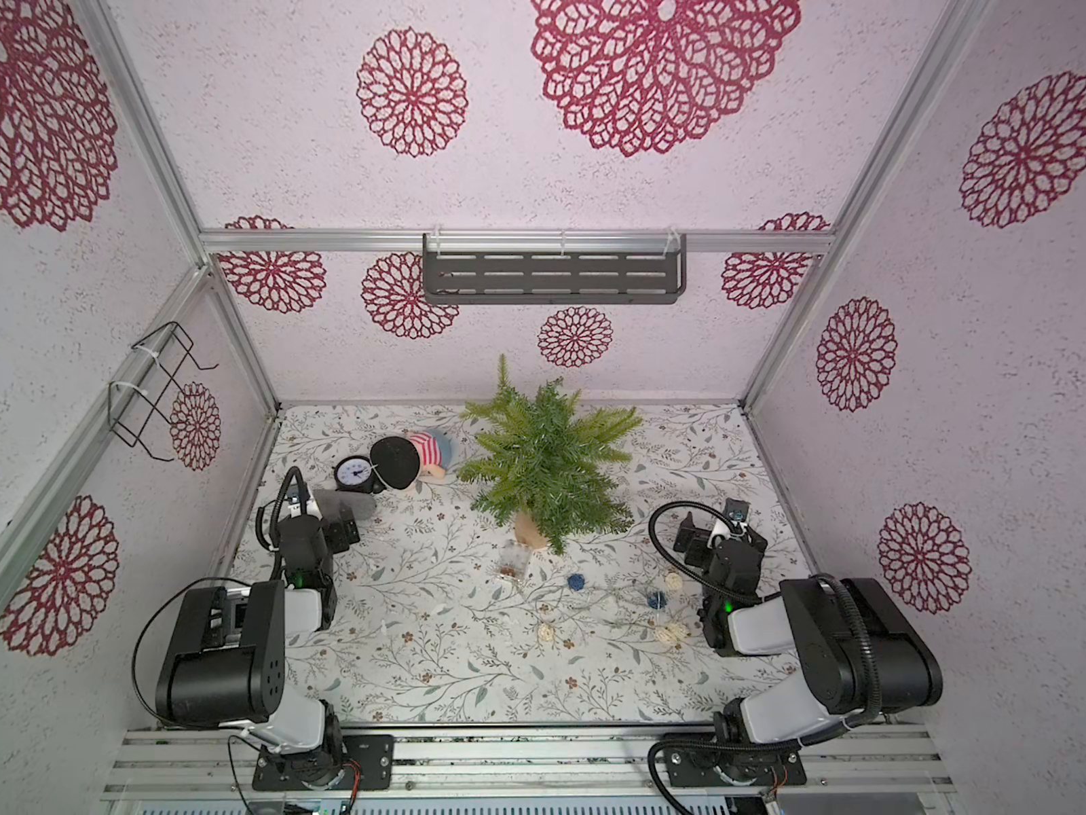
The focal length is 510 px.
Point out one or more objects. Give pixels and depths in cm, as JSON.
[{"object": "black alarm clock", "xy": [351, 473], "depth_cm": 107.7}, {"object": "small green christmas tree", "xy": [548, 461], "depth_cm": 75.8}]
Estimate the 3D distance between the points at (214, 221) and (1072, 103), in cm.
123.2
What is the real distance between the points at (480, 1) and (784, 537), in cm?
104.1
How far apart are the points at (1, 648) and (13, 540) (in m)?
0.131
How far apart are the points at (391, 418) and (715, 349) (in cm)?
77.6
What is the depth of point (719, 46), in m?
0.739
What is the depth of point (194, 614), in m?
0.488
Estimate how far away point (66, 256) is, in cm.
66.9
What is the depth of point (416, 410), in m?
1.232
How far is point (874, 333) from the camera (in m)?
0.894
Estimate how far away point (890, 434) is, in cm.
86.3
